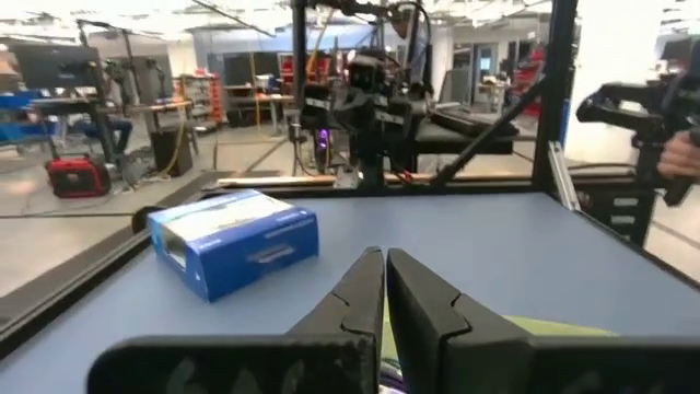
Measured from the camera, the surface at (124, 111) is 12.6ft away.
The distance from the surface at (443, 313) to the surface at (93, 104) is 15.0ft.
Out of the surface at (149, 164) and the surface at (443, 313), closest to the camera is the surface at (443, 313).
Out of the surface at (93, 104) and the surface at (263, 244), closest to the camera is the surface at (263, 244).
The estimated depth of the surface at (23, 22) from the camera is 12.3ft.
